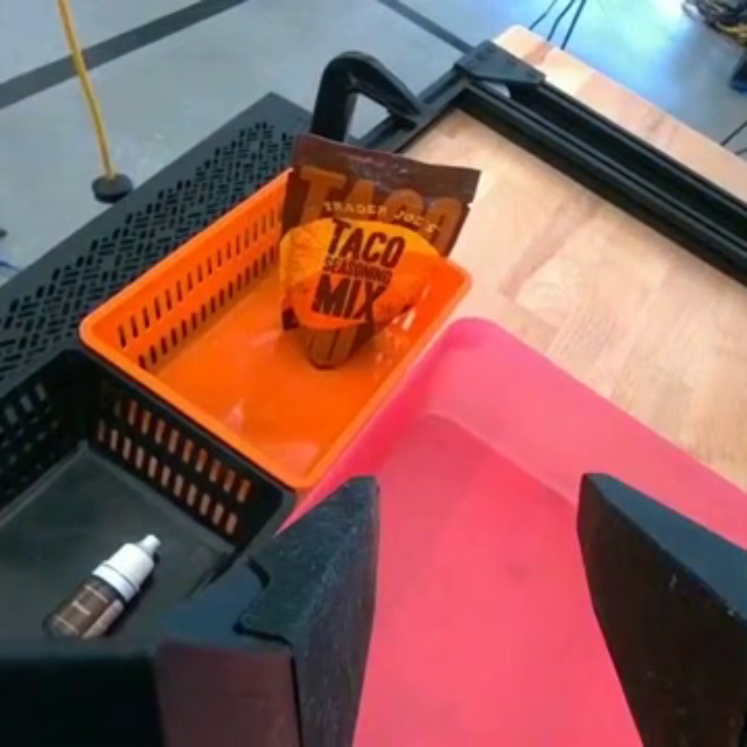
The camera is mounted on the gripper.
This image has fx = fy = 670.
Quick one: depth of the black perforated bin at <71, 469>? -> About 11.1in.
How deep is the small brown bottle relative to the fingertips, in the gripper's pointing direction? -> 3.9in from the fingertips.
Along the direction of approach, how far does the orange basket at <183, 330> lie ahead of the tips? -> Roughly 8.5in ahead of the tips.
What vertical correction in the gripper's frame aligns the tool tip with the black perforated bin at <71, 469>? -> Move 3.0in down.
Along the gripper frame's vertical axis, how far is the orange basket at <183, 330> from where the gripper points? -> The gripper should go 1.3in down.
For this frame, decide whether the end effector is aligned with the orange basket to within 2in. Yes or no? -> no
